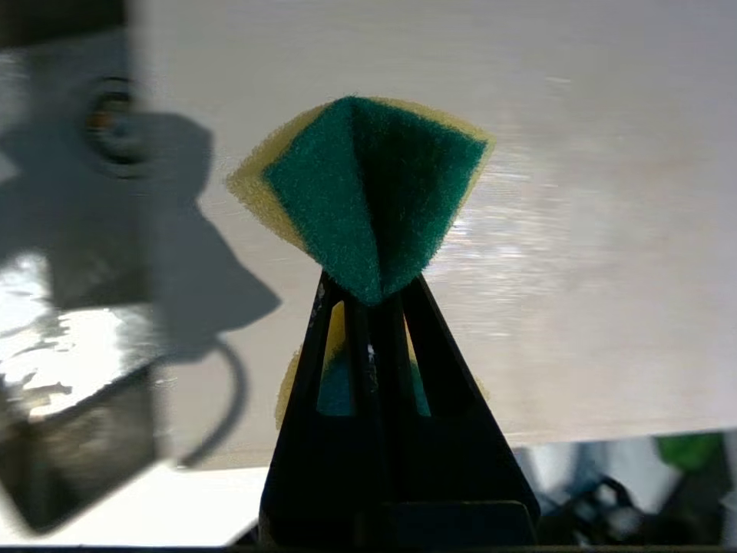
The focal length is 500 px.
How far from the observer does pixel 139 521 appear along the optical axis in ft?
1.194

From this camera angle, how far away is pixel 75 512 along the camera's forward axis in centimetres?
34.1

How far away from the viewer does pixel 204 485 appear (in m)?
0.395

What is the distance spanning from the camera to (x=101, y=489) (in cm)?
35.4

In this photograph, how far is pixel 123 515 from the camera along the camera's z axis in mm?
359
